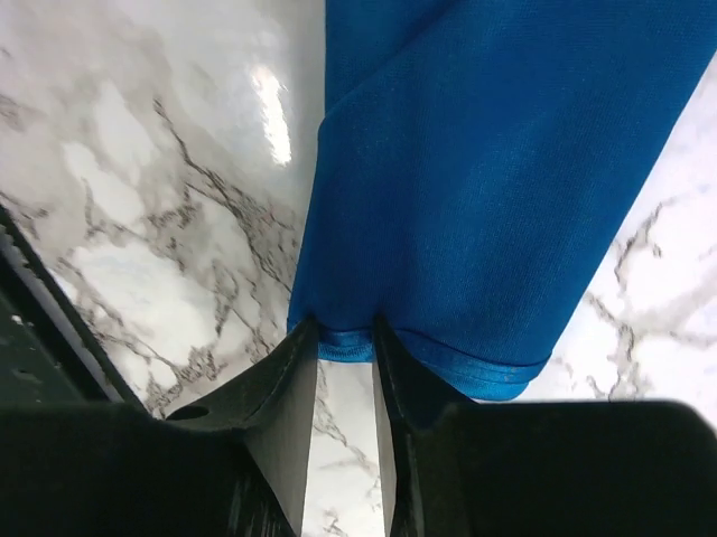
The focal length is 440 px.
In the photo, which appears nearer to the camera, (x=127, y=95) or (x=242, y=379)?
(x=242, y=379)

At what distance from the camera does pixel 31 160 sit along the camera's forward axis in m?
0.125

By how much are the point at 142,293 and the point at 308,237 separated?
66 millimetres

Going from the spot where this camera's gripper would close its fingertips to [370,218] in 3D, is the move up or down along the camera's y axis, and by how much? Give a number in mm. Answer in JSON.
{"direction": "up", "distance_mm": 35}

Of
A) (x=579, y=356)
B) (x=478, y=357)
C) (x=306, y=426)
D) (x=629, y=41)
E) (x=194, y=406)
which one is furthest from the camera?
(x=579, y=356)

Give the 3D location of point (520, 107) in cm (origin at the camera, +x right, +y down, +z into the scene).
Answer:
(3.9, -4.1, 10.9)

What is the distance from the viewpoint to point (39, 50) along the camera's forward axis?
108 mm

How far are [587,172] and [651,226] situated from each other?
1.38 inches

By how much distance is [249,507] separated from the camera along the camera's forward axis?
0.065 metres

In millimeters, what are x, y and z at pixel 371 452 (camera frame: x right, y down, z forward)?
(5, 85, 205)

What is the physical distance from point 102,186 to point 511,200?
118mm

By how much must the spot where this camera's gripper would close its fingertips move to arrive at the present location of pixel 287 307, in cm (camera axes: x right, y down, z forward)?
(-2.0, -0.7, 0.6)

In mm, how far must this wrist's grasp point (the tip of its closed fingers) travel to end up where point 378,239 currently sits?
36

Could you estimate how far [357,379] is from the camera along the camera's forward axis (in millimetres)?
176

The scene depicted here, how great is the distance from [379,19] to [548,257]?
0.079 metres

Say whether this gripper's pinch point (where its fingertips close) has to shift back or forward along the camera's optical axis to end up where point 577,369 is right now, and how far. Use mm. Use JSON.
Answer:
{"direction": "forward", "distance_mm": 21}

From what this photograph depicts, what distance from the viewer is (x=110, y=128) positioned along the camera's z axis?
11.9 cm

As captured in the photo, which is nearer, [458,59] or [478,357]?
[458,59]

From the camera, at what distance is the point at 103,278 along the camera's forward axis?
0.489ft

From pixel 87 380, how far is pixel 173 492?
168 millimetres

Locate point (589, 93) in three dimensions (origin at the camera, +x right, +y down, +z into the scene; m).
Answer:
(0.056, -0.043, 0.107)

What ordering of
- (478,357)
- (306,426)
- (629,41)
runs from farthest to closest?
1. (478,357)
2. (306,426)
3. (629,41)

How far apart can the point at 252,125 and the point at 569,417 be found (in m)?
0.109

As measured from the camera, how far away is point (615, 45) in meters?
0.101

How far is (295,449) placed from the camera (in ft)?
0.342

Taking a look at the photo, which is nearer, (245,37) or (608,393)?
(245,37)

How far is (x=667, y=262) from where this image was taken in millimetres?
141
